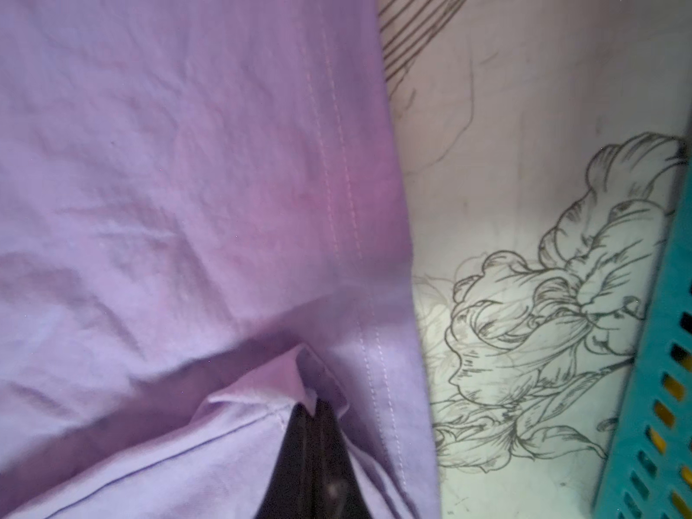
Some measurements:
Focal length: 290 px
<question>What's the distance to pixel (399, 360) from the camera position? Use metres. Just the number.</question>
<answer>0.118</answer>
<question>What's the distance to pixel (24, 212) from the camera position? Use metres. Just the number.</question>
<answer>0.081</answer>
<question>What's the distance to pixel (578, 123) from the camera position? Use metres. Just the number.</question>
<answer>0.099</answer>
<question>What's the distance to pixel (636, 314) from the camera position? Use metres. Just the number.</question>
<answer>0.123</answer>
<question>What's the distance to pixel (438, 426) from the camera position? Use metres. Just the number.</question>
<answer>0.134</answer>
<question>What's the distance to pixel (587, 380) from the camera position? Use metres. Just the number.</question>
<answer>0.132</answer>
